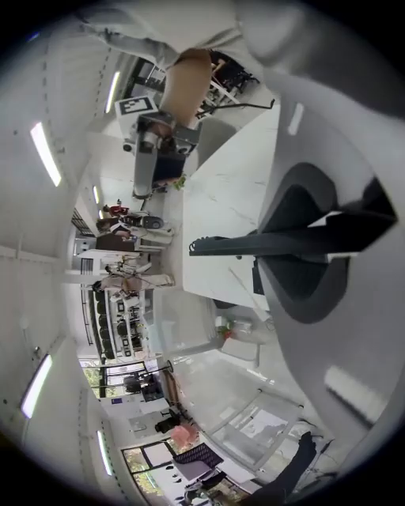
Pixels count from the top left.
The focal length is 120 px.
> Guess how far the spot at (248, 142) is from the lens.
13.9 inches
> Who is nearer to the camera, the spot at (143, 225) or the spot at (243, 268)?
The spot at (243, 268)
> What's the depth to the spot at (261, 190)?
12.8 inches
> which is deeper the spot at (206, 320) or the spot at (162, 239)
The spot at (162, 239)
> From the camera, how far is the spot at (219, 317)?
29.5 inches
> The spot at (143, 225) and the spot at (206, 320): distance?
78.7 inches
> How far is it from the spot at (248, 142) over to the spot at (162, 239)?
102.5 inches
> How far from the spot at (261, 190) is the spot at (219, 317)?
30.9 inches
